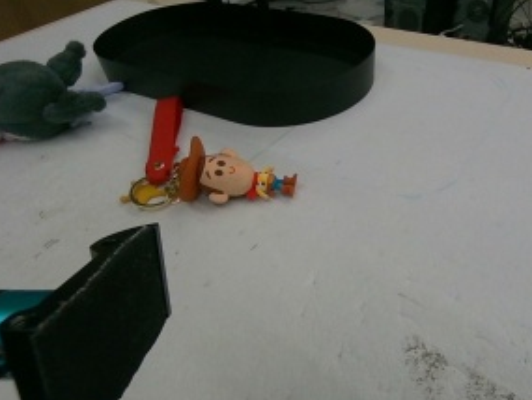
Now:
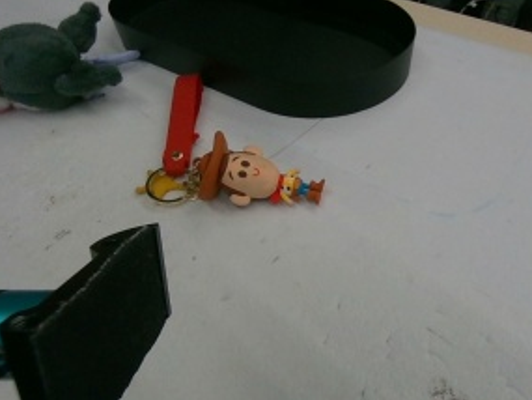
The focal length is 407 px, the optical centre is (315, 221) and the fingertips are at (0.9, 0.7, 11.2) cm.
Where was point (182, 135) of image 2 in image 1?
[163, 148]
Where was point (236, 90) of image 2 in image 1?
[213, 109]
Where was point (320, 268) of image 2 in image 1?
[295, 250]
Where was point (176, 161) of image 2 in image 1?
[158, 170]
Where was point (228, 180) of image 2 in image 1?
[206, 179]
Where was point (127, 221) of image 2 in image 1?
[113, 227]
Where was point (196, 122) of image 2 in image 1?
[177, 138]
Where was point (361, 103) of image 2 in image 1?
[329, 109]
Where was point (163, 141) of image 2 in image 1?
[146, 156]
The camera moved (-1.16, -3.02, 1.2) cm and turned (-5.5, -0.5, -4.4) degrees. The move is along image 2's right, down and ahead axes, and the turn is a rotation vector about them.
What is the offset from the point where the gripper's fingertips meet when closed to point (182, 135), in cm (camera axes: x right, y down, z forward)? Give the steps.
Match in image 1: (163, 148)
Lens distortion: small
With the camera's turn undone = (163, 148) rotated by (5.5, 0.5, 4.4) degrees = (171, 96)
Disparity in y = 96 - 135 = -39 px
Pixels from centre = 96 - 221 = -125 px
Depth = (focal length * move down - pixels from centre * move ahead) / disparity = (407 * (-3.02) - (-125) * 1.2) / (-39) = (-1229.14 - (-150)) / (-39) = -1079.14 / (-39) = 27.7 cm
Right of the camera = (x - centre x) * depth / focal length = (182 - 315) * 27.7 / 407 = -9.1 cm
Down from the camera = (y - centre y) * depth / focal length = (135 - 221) * 27.7 / 407 = -5.9 cm
From the fingertips = (right, down, depth) - fingertips = (-9.1, -5.9, 27.7) - (0.9, 0.7, 11.2) = (-10.0, -6.6, 16.5) cm
Is that point where the fingertips would close? no
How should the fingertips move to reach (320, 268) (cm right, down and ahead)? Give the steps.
Match in image 1: (295, 250)
Lens distortion: small
With the camera's turn undone = (295, 250) rotated by (5.5, 0.5, 4.4) degrees = (298, 209)
Disparity in y = 209 - 268 = -59 px
Pixels from centre = 209 - 221 = -12 px
Depth = (focal length * move down - pixels from centre * move ahead) / disparity = (407 * (-3.02) - (-12) * 1.2) / (-59) = (-1229.14 - (-14.4)) / (-59) = -1214.74 / (-59) = 20.6 cm
Right of the camera = (x - centre x) * depth / focal length = (320 - 315) * 20.6 / 407 = 0.3 cm
Down from the camera = (y - centre y) * depth / focal length = (268 - 221) * 20.6 / 407 = 2.4 cm
From the fingertips = (right, down, depth) - fingertips = (0.3, 2.4, 20.6) - (0.9, 0.7, 11.2) = (-0.6, 1.7, 9.4) cm
Is that point where the fingertips would close? no
